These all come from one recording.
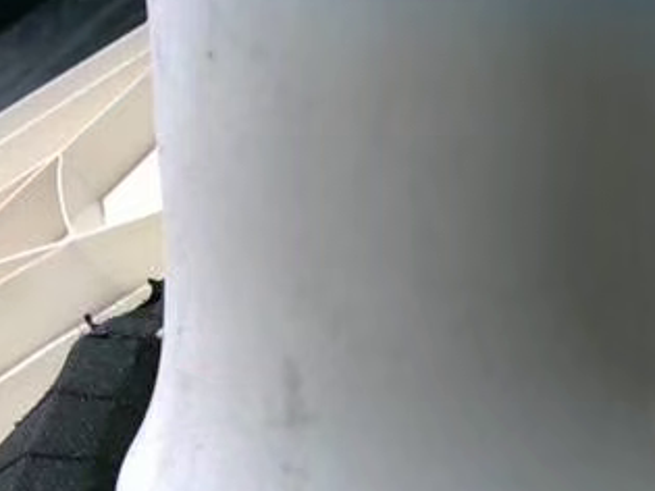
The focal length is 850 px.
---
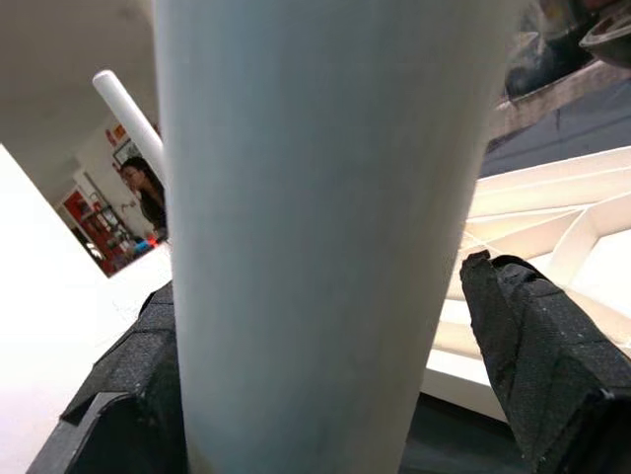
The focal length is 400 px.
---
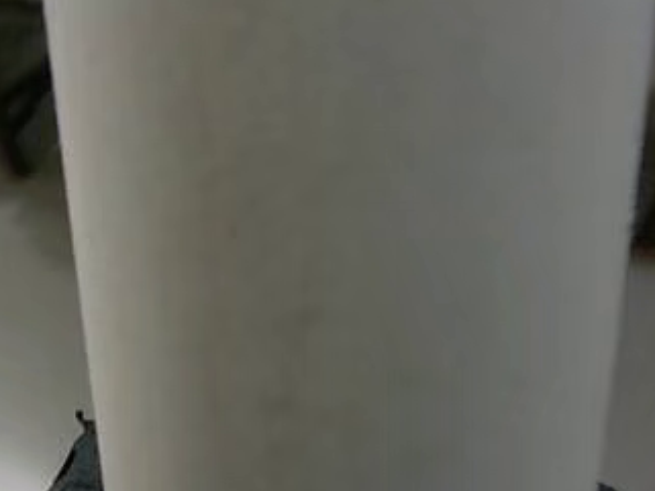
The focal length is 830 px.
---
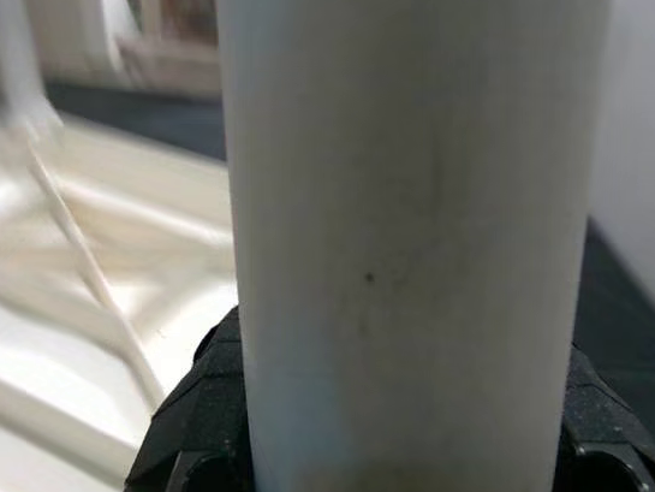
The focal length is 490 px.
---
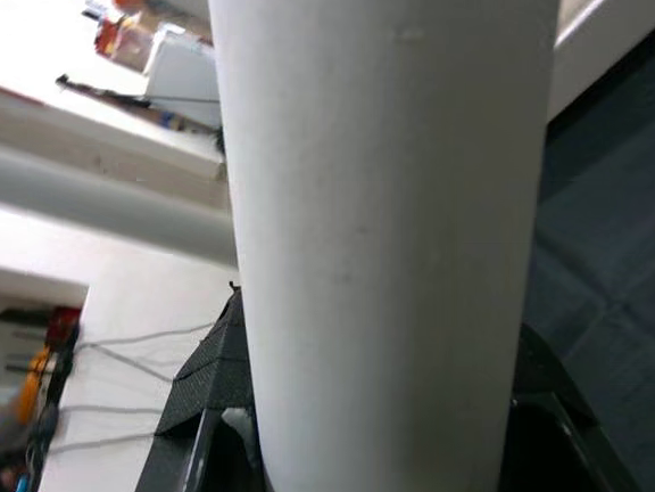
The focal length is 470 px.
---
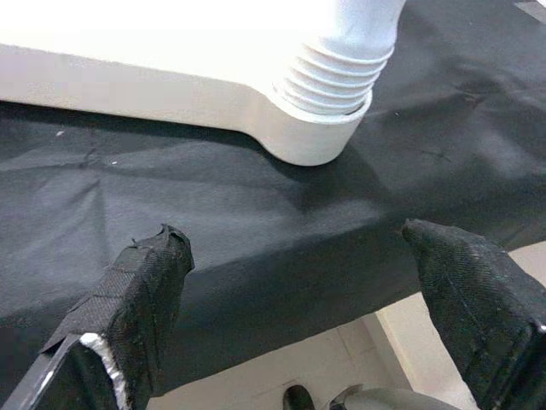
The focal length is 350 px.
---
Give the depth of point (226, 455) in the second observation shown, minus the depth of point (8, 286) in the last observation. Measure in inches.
-3.4 inches

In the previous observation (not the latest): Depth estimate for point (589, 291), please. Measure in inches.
~8.1 inches

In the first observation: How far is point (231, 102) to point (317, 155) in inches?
~0.3 inches

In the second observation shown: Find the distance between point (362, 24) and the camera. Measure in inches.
~1.6 inches

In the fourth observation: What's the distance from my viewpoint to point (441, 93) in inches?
~1.9 inches

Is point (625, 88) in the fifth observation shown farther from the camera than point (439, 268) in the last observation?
Yes

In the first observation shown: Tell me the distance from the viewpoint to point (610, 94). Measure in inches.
~2.4 inches

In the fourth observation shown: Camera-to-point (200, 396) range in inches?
~2.7 inches

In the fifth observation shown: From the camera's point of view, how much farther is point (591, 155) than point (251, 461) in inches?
~6.4 inches

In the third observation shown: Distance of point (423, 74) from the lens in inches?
~2.0 inches

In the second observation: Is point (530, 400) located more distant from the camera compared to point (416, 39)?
Yes

